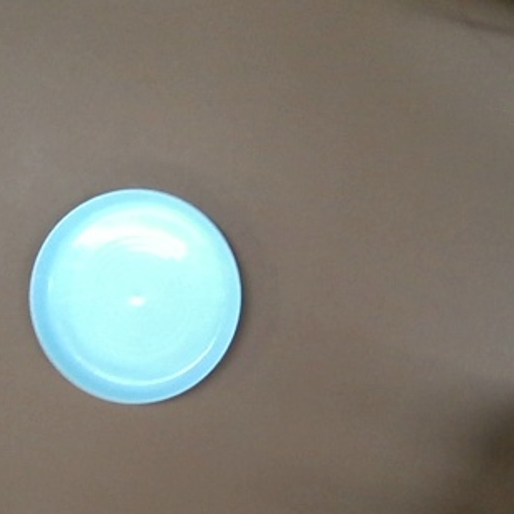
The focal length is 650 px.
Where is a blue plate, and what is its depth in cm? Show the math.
Location: (135, 296)
Opposite edges: (29, 296), (242, 296)
Size in pixels = 242 - 29 = 213 px
Real size ≈ 18.6 cm
Depth = focal length × real size / size in pixels = 650 × 18.6 / 213 = 56.8 cm
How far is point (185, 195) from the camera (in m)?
0.569
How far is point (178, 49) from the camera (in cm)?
56.0
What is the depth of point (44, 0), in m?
0.565
